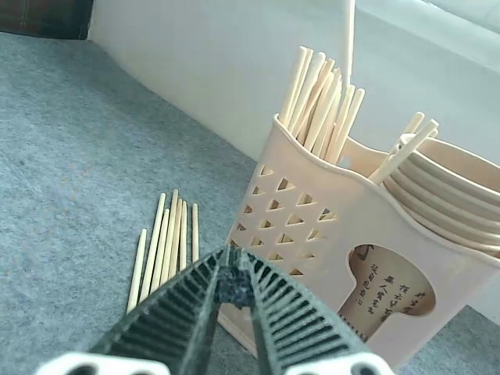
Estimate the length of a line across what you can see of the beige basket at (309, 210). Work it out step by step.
Physical size ≈ 13.5 cm
Opposite edges: (259, 161), (456, 312)
Size in the image = √((456 - 259)² + (312 - 161)²) = 248 px
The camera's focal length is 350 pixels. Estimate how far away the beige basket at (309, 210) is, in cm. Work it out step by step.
Distance = focal length × physical size / size in the image = 350 × 13.5 / 248 = 19.1 cm
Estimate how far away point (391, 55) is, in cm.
41.8
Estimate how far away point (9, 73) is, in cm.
47.0
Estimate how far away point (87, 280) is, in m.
0.255
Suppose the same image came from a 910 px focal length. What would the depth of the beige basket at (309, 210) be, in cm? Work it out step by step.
Distance = focal length × physical size / size in the image = 910 × 13.5 / 248 = 49.5 cm
